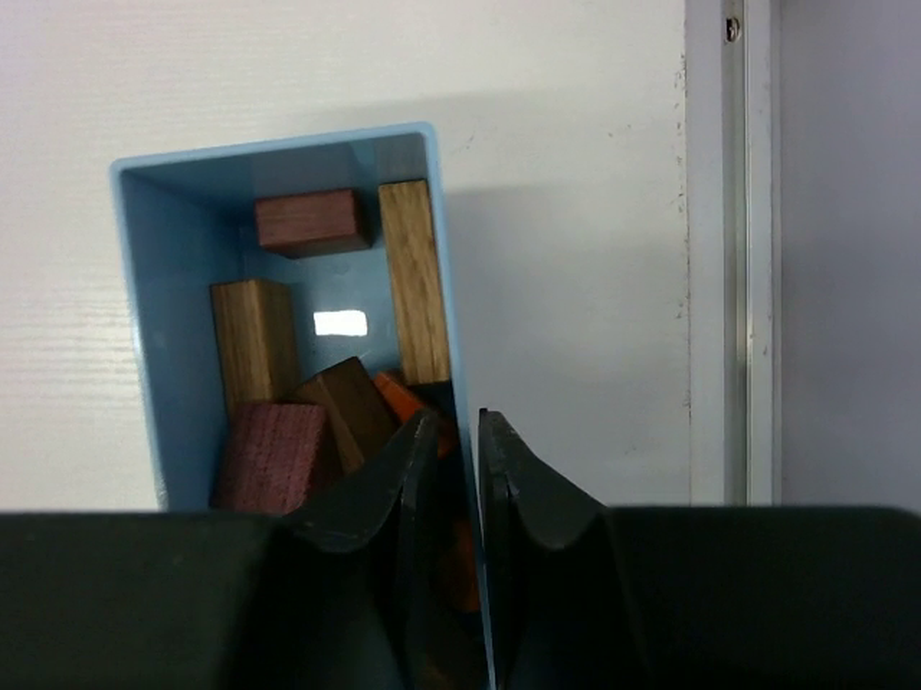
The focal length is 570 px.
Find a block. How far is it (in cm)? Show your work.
Location: (413, 281)
Edge pixels: (401, 182), (428, 382)
Size in the image = sqrt((428 - 401)^2 + (382 - 182)^2) = 202 px
Real size ≈ 5.9 cm
Distance from the camera = focal length * real size / size in the image = 570 * 5.9 / 202 = 16.6 cm
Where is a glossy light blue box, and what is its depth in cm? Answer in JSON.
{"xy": [183, 204], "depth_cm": 15.4}
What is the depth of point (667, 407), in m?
0.20
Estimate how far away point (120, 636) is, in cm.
2.9
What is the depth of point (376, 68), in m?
0.20
